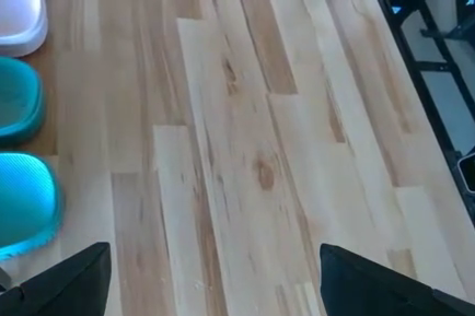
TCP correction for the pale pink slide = left by 0.179m, up by 0.095m
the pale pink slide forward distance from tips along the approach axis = 0.250m
